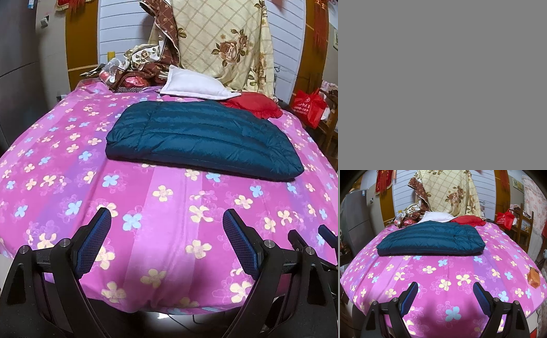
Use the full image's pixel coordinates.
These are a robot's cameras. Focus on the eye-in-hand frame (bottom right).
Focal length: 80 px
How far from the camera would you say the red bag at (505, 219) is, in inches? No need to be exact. 31 inches.
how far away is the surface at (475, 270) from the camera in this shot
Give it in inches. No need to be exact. 10 inches.
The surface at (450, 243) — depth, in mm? 302 millimetres.
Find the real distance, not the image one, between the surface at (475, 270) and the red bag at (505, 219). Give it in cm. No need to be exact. 115 centimetres.
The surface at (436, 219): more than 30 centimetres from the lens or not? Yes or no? Yes.
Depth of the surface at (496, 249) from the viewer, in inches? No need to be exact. 14 inches.
